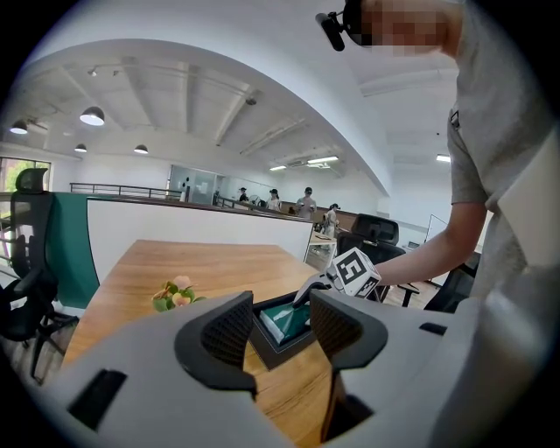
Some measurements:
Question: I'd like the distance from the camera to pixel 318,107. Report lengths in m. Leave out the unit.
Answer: 1.102

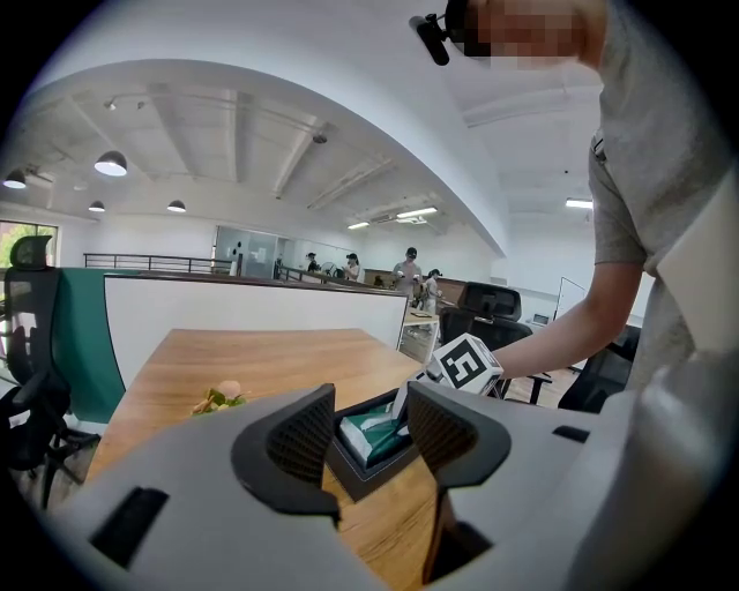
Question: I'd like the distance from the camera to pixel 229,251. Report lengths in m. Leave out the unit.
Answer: 4.467

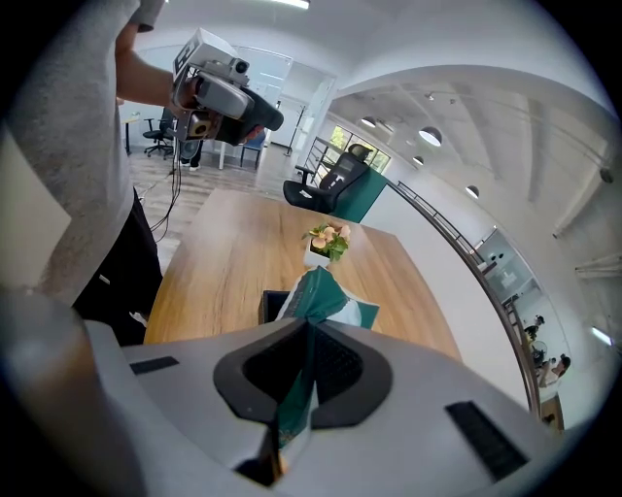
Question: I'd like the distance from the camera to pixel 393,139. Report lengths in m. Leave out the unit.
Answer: 4.398

